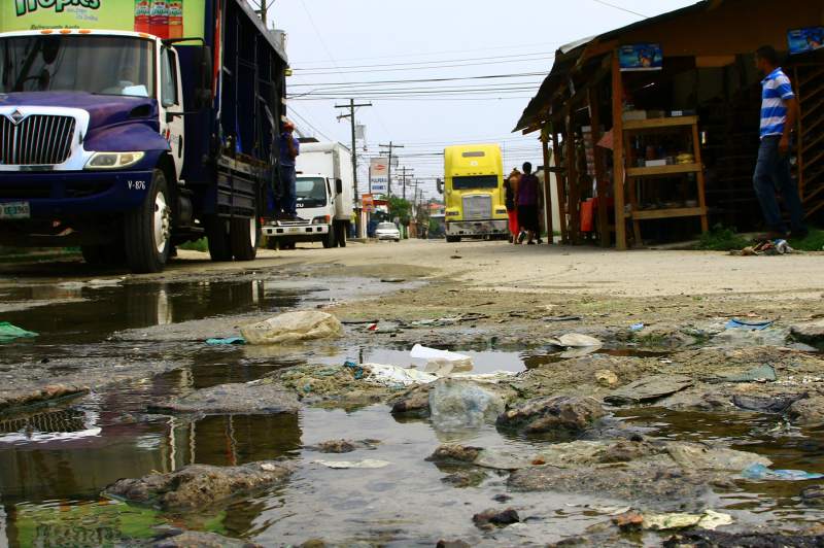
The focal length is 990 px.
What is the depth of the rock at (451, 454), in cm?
241.0
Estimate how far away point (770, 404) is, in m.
2.949
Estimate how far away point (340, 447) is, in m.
2.570
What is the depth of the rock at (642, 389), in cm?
321.1
